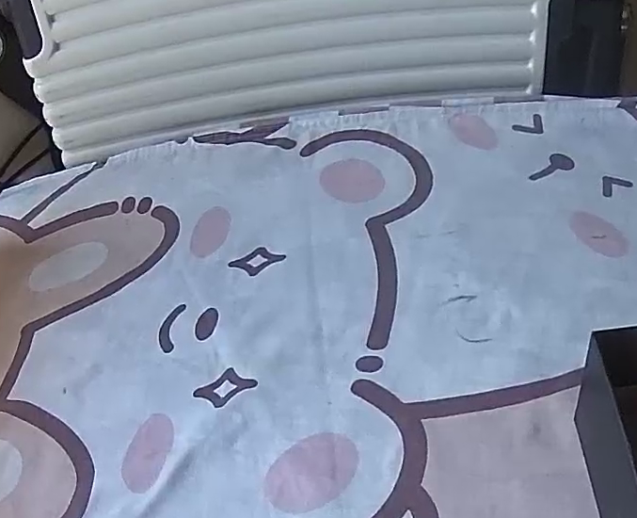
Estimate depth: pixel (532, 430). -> It's about 13.3 in away.
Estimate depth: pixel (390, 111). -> It's about 21.8 in away.
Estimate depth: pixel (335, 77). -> It's about 22.1 in away.
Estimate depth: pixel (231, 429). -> It's about 14.7 in away.
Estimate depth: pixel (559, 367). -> It's about 14.3 in away.
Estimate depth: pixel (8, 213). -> It's about 22.9 in away.
